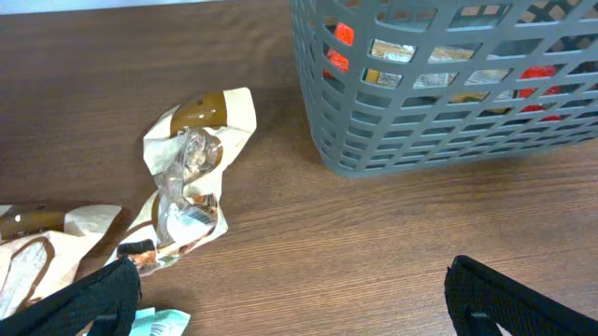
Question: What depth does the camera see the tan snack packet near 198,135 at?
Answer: 0.316 meters

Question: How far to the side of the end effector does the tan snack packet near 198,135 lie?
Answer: Left by 0.105 meters

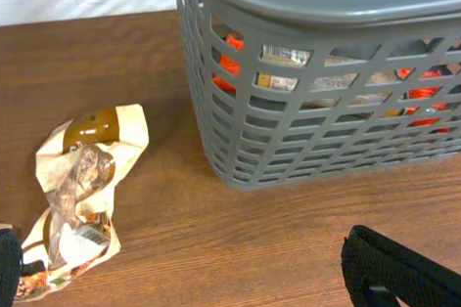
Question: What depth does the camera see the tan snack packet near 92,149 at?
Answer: 0.336 meters

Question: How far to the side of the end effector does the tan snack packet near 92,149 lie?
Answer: Left by 0.103 meters

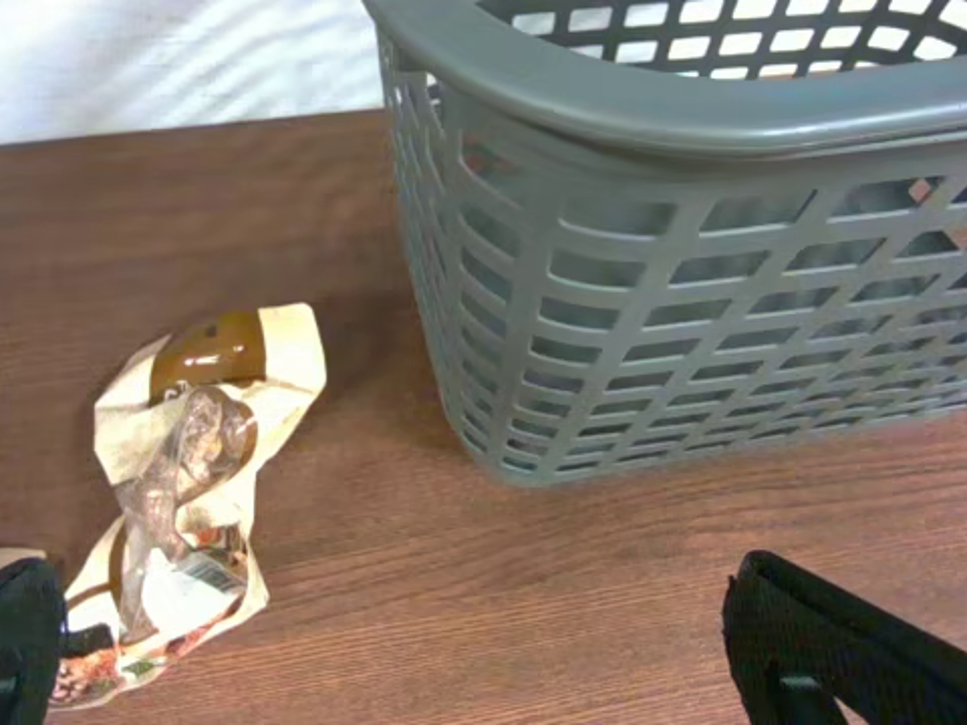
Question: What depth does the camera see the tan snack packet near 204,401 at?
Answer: 0.333 meters

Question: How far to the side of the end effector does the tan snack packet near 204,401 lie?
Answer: Left by 0.105 meters

